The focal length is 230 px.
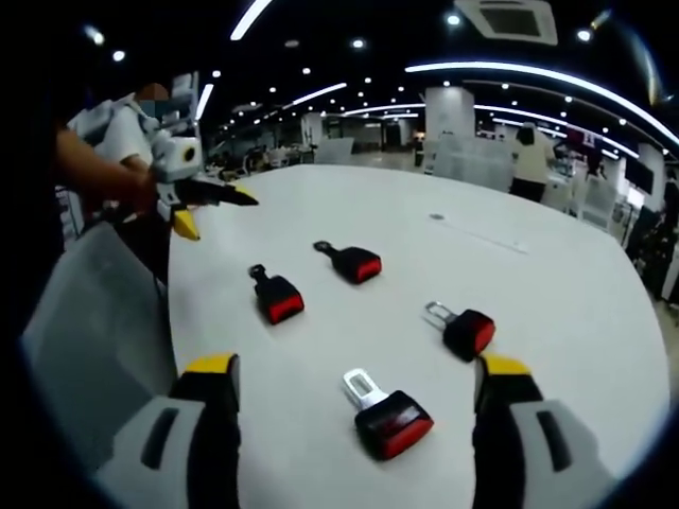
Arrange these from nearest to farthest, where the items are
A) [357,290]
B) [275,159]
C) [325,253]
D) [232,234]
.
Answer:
[357,290], [325,253], [232,234], [275,159]

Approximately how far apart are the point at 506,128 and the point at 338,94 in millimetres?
4753

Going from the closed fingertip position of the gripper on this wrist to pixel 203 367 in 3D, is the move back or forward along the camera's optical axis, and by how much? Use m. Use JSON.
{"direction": "back", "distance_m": 0.043}

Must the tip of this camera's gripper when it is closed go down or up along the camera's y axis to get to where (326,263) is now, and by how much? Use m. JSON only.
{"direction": "up", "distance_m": 0.054}

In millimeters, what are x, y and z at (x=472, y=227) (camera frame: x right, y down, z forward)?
(300, -76, 474)

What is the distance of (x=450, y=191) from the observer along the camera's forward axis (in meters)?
0.78

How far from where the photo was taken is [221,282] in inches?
13.51

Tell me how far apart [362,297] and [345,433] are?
17.9cm

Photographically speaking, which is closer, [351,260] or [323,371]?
[323,371]

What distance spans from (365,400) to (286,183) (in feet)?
3.54

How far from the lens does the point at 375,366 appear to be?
0.20 m

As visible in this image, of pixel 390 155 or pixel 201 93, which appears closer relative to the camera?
pixel 201 93

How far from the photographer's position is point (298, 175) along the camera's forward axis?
1292mm

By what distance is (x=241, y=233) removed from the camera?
527 mm

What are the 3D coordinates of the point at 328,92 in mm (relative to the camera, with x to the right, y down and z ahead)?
(-528, -4553, 4862)

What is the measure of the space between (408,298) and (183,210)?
0.32 m

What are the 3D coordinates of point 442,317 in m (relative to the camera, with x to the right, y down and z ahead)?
(0.111, 0.068, 0.238)

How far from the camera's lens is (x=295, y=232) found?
499 millimetres

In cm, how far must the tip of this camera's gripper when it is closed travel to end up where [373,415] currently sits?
5.8

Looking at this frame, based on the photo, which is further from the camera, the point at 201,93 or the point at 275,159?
the point at 275,159

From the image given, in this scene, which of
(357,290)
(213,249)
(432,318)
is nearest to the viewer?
(432,318)

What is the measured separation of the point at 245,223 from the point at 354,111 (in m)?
6.24

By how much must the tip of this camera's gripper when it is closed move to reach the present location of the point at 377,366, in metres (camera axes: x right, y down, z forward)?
(0.025, 0.044, 0.076)

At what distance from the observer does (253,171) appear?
5.04 m

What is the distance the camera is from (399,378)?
0.19 meters

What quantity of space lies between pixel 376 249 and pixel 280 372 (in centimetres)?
27.2

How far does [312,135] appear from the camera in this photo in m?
5.54
